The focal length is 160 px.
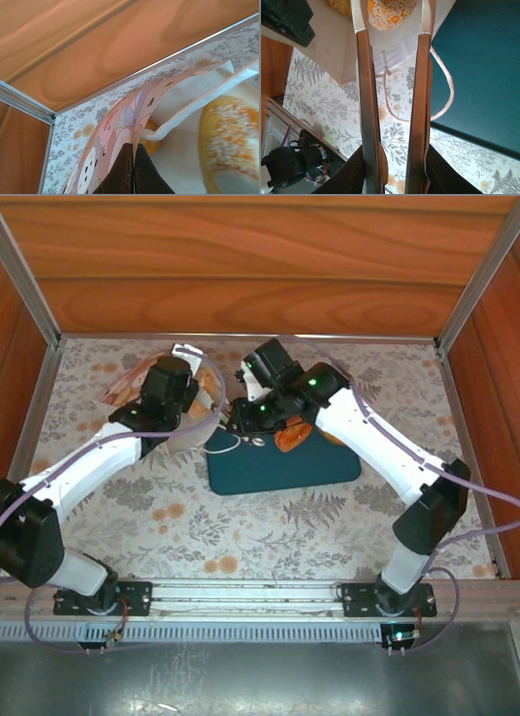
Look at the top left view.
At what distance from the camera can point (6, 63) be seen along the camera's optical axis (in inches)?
17.04

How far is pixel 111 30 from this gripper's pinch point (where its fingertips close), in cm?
38.0

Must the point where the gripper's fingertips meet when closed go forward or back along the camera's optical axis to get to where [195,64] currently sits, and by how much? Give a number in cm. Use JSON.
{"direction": "forward", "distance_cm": 30.9}

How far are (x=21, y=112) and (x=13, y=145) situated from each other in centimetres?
11.9

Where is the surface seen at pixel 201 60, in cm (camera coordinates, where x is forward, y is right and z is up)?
(40.3, 18.4, 9.4)

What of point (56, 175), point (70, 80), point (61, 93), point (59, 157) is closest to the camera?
point (56, 175)

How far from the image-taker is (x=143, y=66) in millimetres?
513

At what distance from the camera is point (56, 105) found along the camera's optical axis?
0.59 m

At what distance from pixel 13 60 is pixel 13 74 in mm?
56

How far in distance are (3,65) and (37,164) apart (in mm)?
320

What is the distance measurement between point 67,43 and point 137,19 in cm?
19.3

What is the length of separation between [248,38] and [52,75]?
539mm

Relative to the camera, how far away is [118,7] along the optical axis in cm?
37.2

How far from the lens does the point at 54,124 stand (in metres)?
0.57

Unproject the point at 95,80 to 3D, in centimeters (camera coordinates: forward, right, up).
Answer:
(52.7, -11.5, 5.3)

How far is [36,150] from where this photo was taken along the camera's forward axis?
0.52 m

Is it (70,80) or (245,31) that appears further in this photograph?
(70,80)

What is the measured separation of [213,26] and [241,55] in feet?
0.44

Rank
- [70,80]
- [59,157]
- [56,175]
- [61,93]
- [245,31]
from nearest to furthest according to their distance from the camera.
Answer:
[245,31]
[56,175]
[59,157]
[70,80]
[61,93]

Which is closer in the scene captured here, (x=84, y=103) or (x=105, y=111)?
(x=105, y=111)

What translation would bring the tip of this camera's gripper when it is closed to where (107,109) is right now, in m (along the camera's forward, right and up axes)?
(0.368, -0.067, -0.006)

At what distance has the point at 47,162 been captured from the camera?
469mm

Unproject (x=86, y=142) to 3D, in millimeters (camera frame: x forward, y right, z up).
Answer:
(434, -120, -127)

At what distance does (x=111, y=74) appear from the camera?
20.41 inches

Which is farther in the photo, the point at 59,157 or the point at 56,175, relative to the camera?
the point at 59,157

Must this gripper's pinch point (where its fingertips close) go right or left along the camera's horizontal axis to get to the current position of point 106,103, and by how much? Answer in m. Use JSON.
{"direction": "left", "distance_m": 0.071}

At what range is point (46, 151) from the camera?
52.3 centimetres
